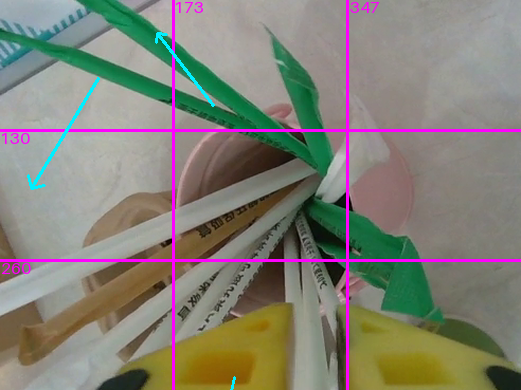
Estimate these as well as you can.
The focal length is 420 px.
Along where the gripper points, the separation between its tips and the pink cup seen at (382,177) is 17.2 cm.
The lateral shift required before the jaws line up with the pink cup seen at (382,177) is 4.6 cm to the right.
